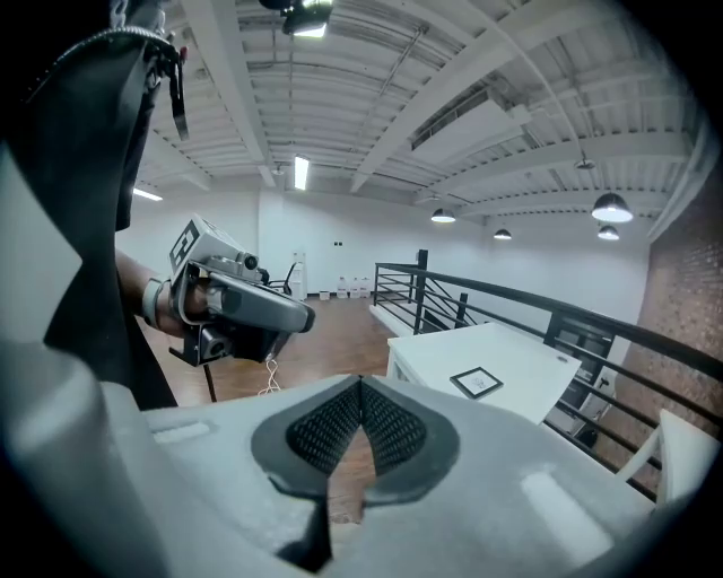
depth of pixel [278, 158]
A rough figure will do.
about 2.4 meters
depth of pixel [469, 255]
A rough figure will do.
about 4.8 meters
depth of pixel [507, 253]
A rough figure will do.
about 4.1 meters
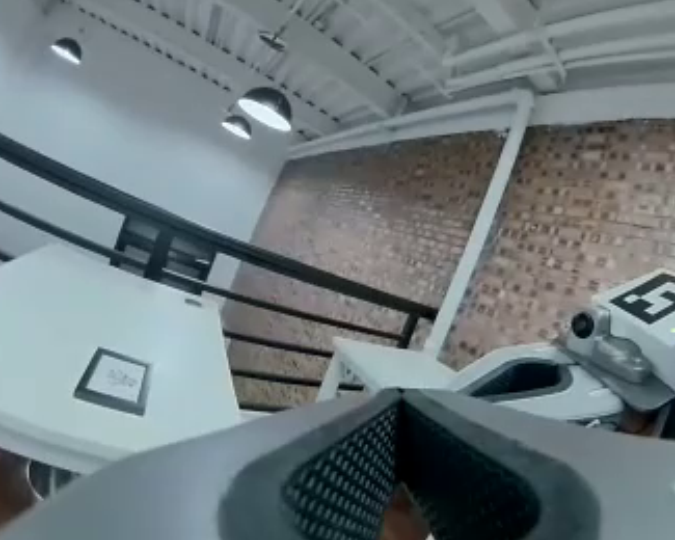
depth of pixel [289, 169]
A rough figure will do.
about 5.6 meters
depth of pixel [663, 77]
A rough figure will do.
about 0.9 meters
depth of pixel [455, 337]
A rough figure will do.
about 1.7 meters
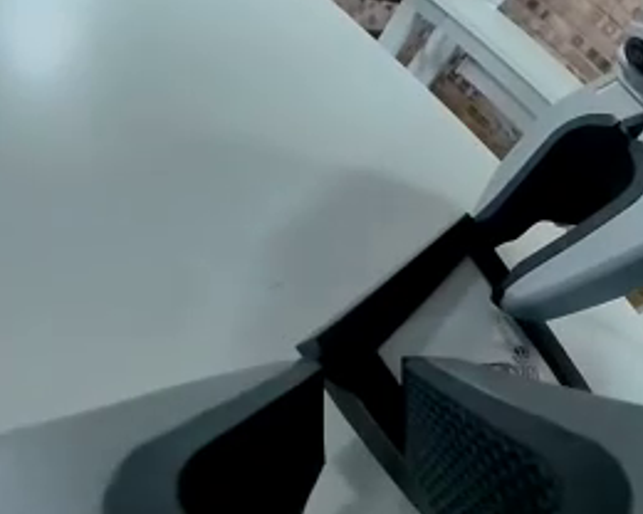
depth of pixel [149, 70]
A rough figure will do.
about 0.2 meters
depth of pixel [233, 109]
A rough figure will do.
about 0.2 meters
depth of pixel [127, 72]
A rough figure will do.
about 0.2 meters
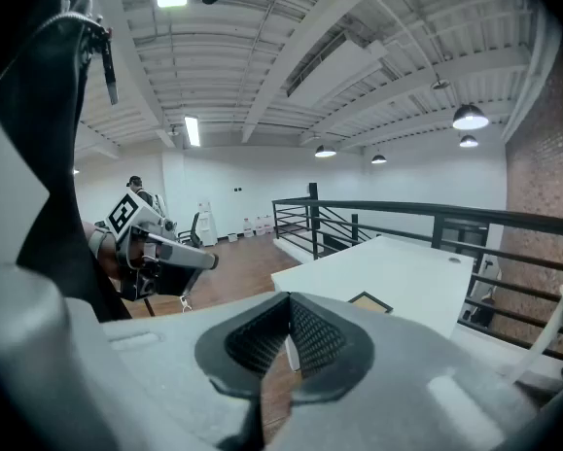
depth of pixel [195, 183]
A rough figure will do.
about 3.4 meters
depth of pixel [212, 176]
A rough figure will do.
about 3.5 meters
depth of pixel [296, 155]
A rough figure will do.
about 4.0 meters
